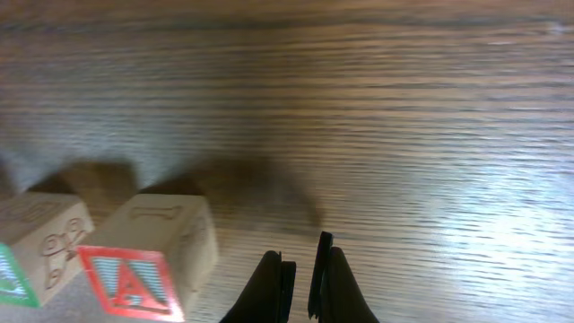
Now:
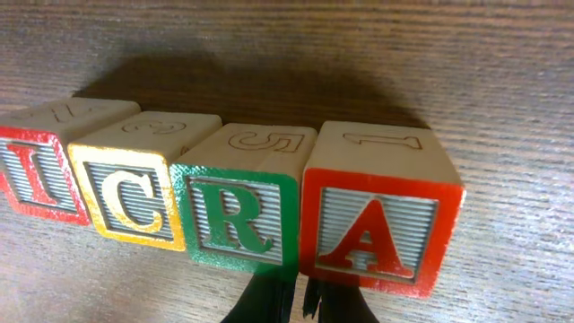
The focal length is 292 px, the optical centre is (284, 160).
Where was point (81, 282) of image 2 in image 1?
out of view
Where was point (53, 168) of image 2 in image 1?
out of view
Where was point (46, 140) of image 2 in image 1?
out of view
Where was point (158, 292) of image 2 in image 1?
out of view
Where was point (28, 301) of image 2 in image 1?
out of view
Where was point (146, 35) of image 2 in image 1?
out of view
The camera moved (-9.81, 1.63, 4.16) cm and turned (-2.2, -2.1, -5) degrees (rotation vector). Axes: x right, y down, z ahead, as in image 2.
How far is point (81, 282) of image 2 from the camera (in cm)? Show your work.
Same point in image 1: out of view, so can't triangulate
Estimated depth: about 15.8 cm
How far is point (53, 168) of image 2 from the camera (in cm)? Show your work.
Same point in image 1: out of view, so can't triangulate
Estimated depth: about 7.7 cm
